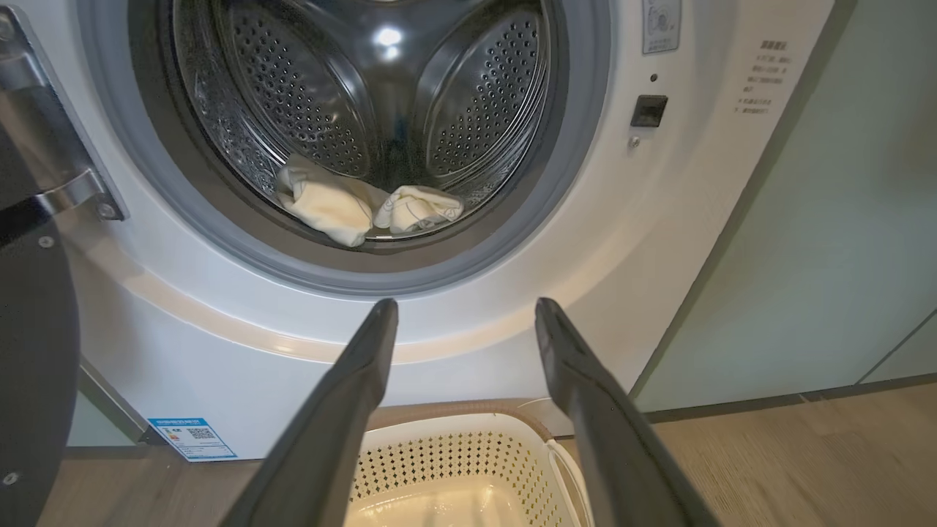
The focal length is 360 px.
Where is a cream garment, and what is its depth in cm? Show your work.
Pixel: (333, 200)
Edge pixels: (278, 175), (371, 222)
Apparent size = √((371 - 278)² + (222 - 175)²) = 104 px
Actual size ≈ 11.0 cm
Distance from the camera = focal length · actual size / apparent size = 360 · 11.0 / 104 = 38.1 cm
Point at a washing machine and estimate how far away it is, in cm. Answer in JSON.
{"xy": [580, 112], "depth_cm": 25.4}
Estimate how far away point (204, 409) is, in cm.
40.8
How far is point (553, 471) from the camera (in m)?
0.402
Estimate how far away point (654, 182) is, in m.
0.288
